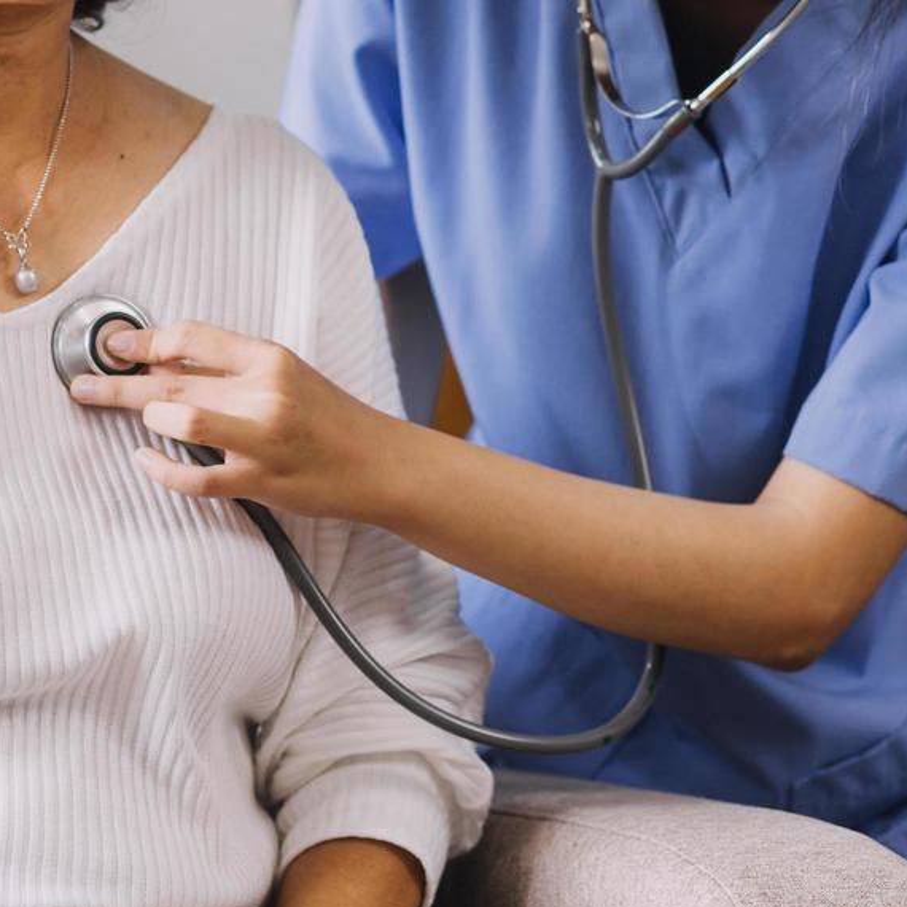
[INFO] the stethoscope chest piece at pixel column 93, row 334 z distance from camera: 1.44 m
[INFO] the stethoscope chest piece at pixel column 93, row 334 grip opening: 0.04 m
